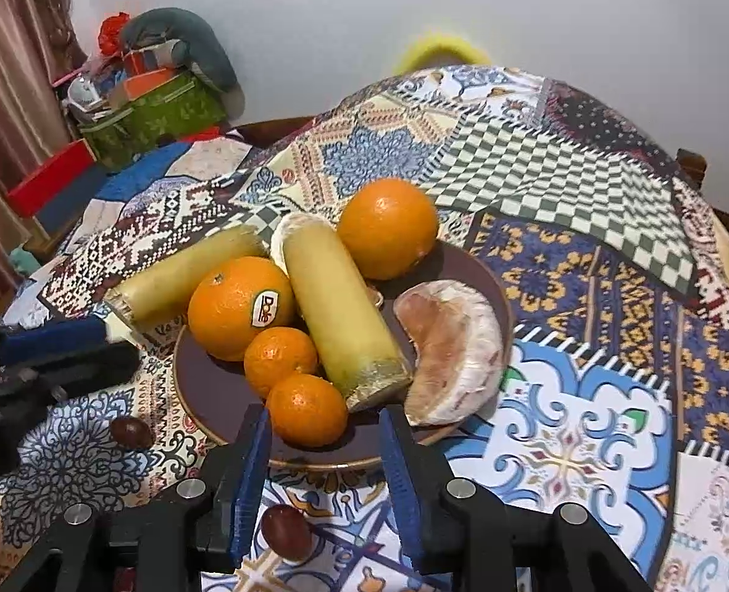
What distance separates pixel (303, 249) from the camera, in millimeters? 208 millimeters.
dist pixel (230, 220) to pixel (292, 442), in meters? 0.246 meters.
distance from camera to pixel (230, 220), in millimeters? 334 millimeters.
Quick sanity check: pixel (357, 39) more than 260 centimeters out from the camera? No.
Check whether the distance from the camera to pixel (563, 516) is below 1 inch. No.
